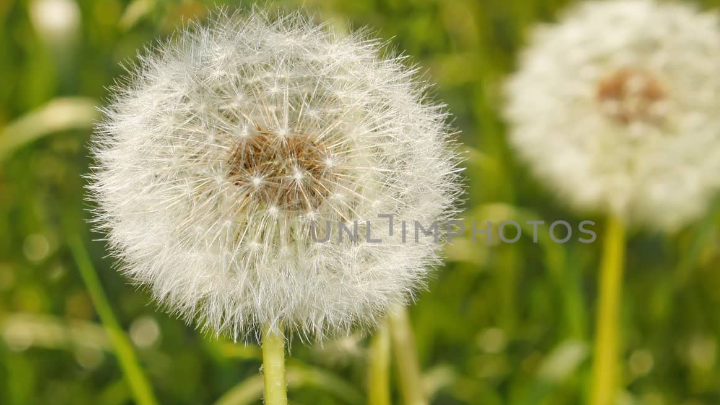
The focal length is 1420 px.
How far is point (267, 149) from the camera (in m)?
0.18
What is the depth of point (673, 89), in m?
0.26
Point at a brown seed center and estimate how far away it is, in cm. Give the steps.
Pixel: (282, 170)
Opposite edges: (231, 155), (330, 185)
Apparent span = sqrt((330 - 231)**2 + (185 - 155)**2) = 103 px
Actual span ~ 1.3 cm
Distance from the camera = focal length * actual span / apparent span = 1420 * 1.3 / 103 = 17.9 cm
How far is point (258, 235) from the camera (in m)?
0.17
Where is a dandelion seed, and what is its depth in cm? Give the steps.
Pixel: (272, 174)
Opposite edges: (97, 159), (456, 189)
Apparent span = sqrt((456 - 97)**2 + (189 - 159)**2) = 360 px
Actual span ~ 4.5 cm
Distance from the camera = focal length * actual span / apparent span = 1420 * 4.5 / 360 = 17.8 cm
